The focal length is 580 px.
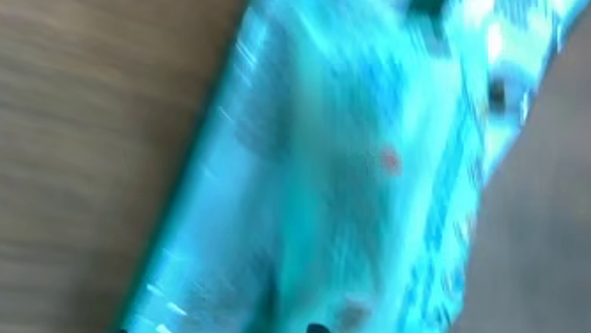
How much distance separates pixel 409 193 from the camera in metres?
0.179

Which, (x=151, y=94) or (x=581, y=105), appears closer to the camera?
(x=151, y=94)

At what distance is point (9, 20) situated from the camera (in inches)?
5.70

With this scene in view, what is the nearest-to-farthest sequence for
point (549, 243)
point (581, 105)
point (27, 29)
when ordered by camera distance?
point (27, 29), point (581, 105), point (549, 243)

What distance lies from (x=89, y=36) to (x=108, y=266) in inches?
2.88

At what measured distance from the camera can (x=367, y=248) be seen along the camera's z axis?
0.588 feet

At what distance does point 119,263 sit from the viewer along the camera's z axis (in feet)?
0.597

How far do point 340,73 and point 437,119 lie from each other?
0.115 feet

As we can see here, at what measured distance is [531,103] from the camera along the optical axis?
0.260 m

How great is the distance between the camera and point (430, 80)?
0.172 m

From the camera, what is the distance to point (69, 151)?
6.43 inches

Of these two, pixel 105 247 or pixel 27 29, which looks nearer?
pixel 27 29

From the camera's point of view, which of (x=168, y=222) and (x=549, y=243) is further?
(x=549, y=243)

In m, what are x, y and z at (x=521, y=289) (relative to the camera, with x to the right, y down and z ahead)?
(0.111, 0.061, 0.298)

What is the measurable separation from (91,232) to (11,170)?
3.2cm

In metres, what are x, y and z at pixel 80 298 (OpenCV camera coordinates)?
(-0.069, 0.042, 0.179)

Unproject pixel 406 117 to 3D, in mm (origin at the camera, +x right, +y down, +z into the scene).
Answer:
(32, -14, 171)

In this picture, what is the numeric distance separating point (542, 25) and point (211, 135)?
137mm

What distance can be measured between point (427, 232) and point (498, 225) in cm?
9.9

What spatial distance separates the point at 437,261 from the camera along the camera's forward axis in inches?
7.70

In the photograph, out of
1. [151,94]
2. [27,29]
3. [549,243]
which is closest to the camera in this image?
[27,29]

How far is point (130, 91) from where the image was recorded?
0.167 m

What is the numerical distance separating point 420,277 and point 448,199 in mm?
27
